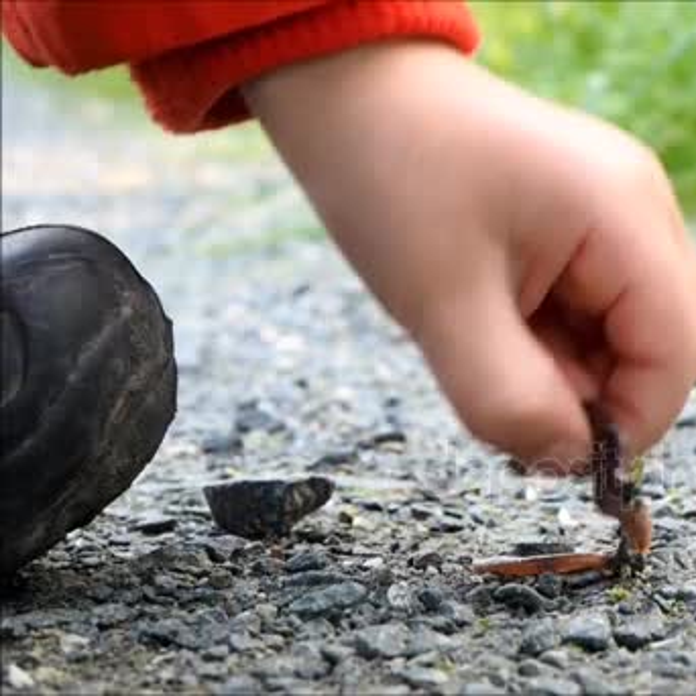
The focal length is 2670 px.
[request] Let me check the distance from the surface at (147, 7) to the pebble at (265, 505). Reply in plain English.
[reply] It's about 16.8 centimetres.
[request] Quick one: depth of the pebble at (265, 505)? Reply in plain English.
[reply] It's 54.9 centimetres away.
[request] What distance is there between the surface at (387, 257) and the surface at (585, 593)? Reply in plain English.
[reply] It comes to 10.9 centimetres.
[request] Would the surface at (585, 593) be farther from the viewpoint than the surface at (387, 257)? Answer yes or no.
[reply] yes
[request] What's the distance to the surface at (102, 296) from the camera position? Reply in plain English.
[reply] About 47.8 centimetres.
